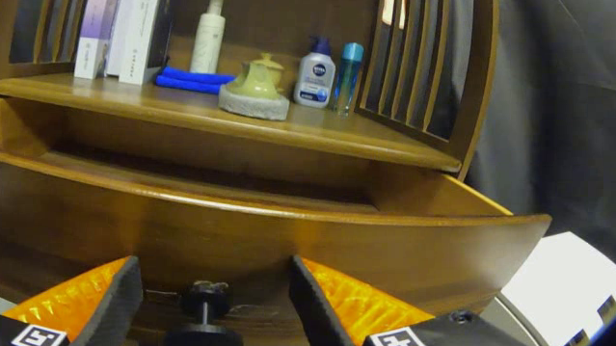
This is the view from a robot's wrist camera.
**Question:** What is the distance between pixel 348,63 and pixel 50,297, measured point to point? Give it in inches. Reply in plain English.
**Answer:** Close to 21.3 inches.

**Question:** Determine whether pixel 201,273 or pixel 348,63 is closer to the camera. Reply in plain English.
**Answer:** The closer one is pixel 201,273.

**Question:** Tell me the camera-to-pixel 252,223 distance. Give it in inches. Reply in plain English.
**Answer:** It's 5.3 inches away.

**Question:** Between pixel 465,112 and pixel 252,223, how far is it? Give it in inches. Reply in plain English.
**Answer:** About 12.3 inches, straight-line.

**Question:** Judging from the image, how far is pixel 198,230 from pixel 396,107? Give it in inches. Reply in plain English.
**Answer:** Estimated: 17.6 inches.

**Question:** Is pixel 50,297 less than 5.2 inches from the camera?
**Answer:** yes

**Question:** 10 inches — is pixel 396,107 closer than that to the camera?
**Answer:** no

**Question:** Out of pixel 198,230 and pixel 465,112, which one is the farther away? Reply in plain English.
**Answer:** pixel 465,112

